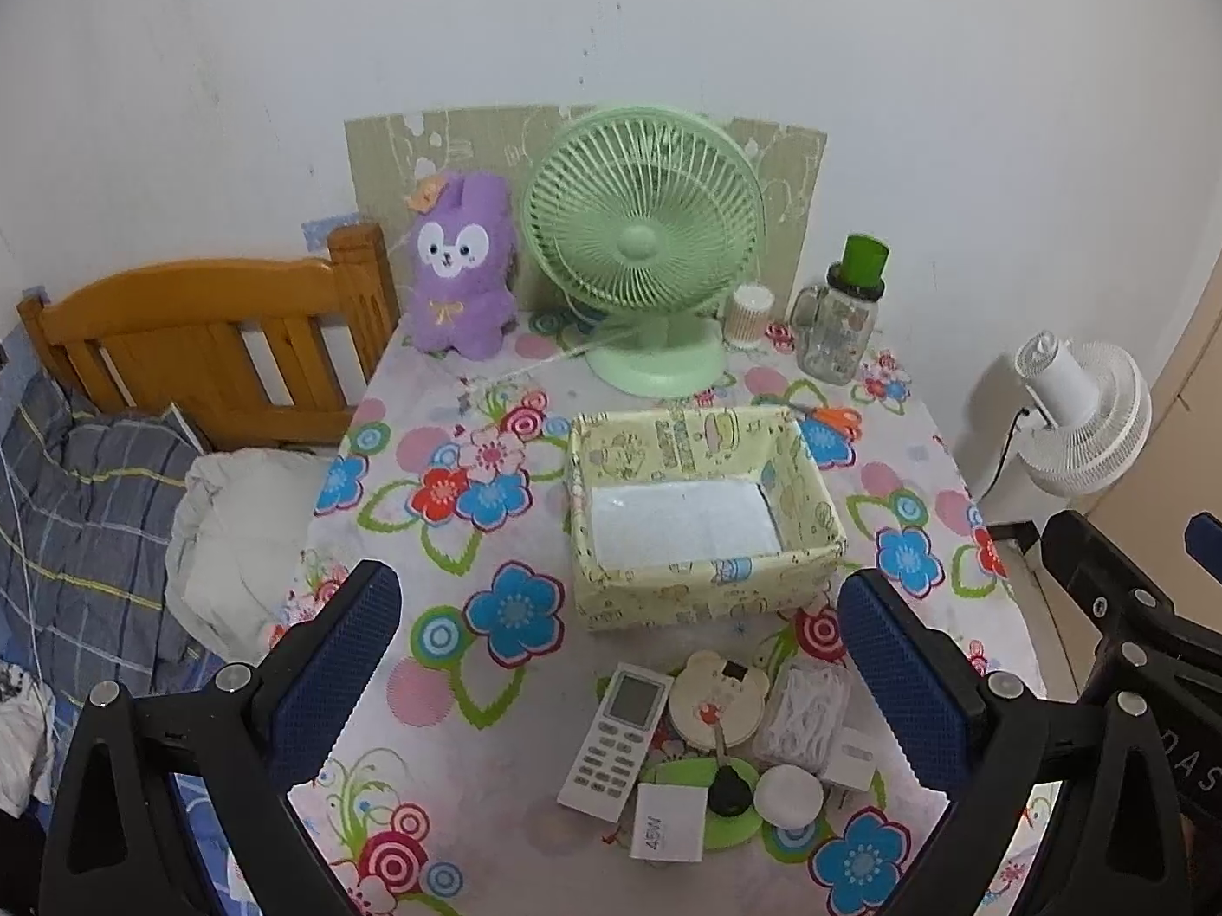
width (the green fan): 21 cm
more remote of the purple plush and the green fan: the purple plush
